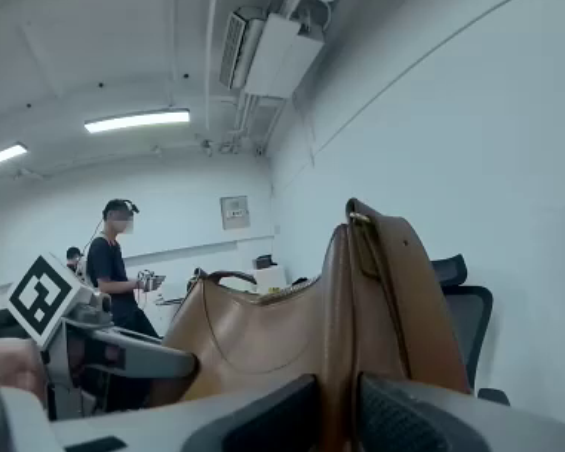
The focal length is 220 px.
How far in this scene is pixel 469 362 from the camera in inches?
20.61

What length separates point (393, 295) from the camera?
0.107 meters

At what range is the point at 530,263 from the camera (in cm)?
52.8

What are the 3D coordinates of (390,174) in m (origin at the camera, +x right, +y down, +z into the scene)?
(0.674, -0.355, 1.325)

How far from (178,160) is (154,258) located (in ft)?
5.501

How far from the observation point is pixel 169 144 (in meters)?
3.668

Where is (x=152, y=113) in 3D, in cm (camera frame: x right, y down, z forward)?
(-145.5, -124.8, 234.6)

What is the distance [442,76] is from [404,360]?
1378mm

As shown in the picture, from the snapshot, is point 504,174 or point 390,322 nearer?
point 390,322

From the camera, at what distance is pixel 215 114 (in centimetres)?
318.3

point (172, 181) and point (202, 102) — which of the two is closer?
point (202, 102)

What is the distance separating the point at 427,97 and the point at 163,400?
148.8 centimetres

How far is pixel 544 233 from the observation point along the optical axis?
478 mm

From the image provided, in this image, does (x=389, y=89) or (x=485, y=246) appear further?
(x=389, y=89)

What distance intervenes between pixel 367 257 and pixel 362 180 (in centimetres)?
164.2

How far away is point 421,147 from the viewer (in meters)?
1.067

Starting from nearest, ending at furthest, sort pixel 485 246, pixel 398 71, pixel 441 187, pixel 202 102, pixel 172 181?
pixel 485 246 → pixel 441 187 → pixel 398 71 → pixel 202 102 → pixel 172 181

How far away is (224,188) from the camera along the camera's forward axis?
158.96 inches

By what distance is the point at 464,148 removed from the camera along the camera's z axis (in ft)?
2.683

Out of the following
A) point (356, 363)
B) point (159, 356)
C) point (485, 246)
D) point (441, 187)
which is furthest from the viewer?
point (441, 187)

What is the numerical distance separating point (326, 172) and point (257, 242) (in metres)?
2.209

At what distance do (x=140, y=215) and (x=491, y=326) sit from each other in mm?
4496

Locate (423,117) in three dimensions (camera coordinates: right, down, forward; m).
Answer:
(0.729, -0.631, 1.039)
